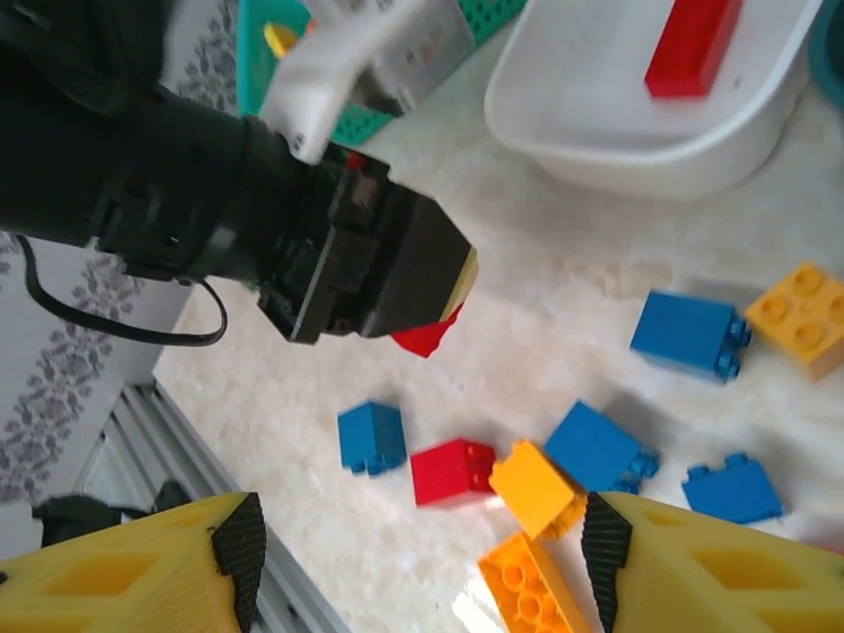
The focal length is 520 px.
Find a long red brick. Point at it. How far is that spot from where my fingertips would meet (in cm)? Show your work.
Where the fingertips would meet: pixel (425, 518), depth ≈ 9.3 cm
Long red brick: pixel (689, 46), depth ≈ 29.0 cm
Ahead = object depth − fingertip depth = 29.0 − 9.3 = 19.7 cm
Right of the fingertips ≈ 15.0 cm
Down from the fingertips ≈ -19.1 cm
Distance = √(ahead² + right² + down²) = √(19.7² + 15.0² + (-19.1)²) = 31.3 cm
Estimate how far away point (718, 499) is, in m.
0.21
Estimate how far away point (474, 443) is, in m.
0.30
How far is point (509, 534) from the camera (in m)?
0.29
